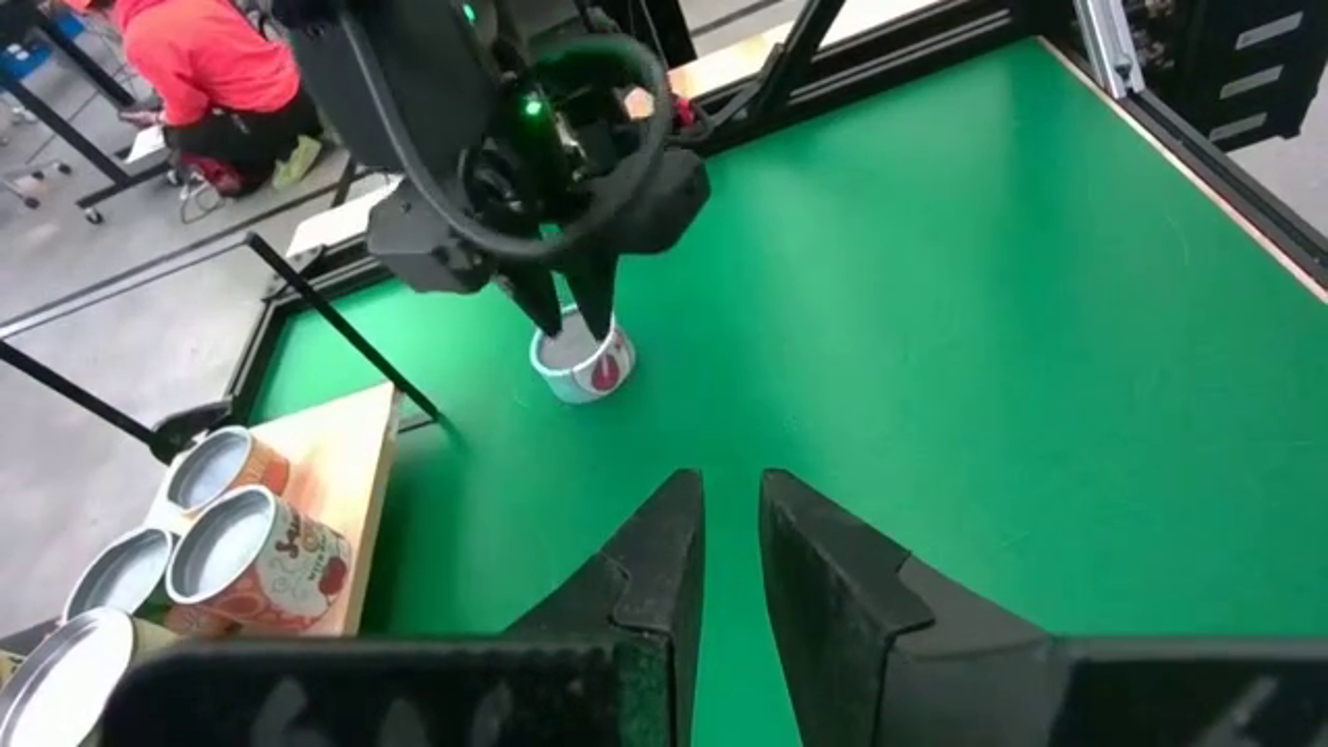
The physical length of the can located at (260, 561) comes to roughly 83 mm.
